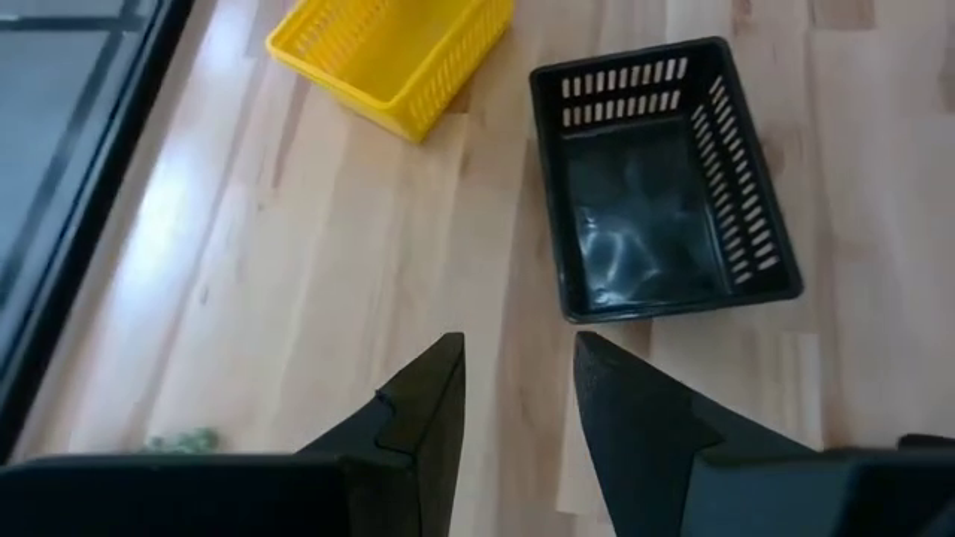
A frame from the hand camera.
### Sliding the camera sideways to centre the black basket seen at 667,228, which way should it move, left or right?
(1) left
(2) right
2

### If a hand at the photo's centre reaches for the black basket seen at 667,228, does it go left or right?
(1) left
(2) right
2

